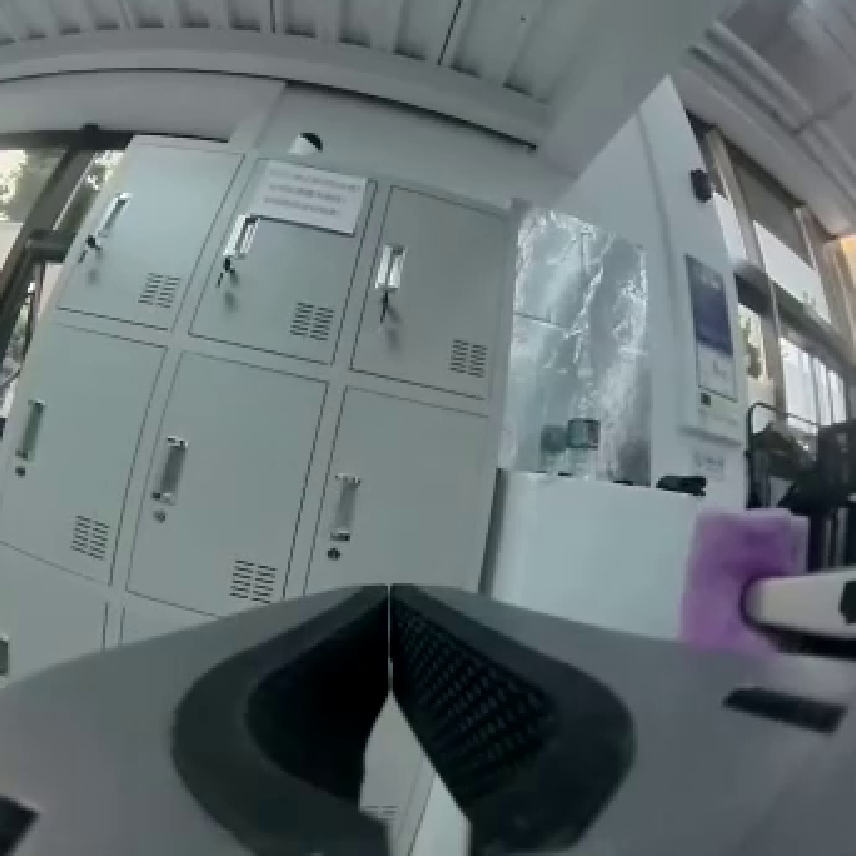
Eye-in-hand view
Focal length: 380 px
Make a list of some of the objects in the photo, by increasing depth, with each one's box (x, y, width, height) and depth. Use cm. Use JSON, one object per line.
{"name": "white cabinet", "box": [120, 598, 93, 48], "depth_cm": 50.2}
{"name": "gray metal locker", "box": [128, 353, 197, 263], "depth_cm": 56.7}
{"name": "gray metal locker", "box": [308, 388, 185, 205], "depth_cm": 61.6}
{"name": "gray metal locker", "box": [58, 143, 182, 187], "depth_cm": 62.4}
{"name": "gray metal locker", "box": [190, 163, 185, 200], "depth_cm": 65.7}
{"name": "gray metal locker", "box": [353, 188, 155, 210], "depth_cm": 70.2}
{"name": "silver foil sheet", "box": [501, 208, 150, 278], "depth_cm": 81.1}

